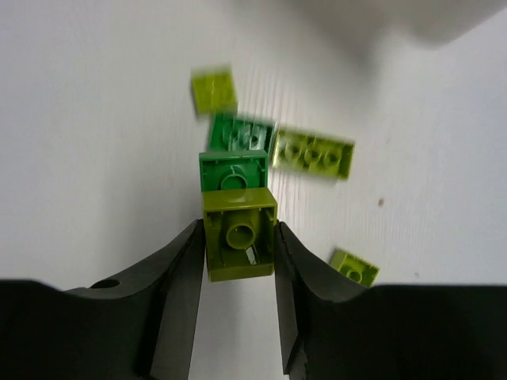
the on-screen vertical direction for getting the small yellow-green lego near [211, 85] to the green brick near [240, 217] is down
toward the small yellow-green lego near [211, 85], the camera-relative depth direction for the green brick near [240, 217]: farther
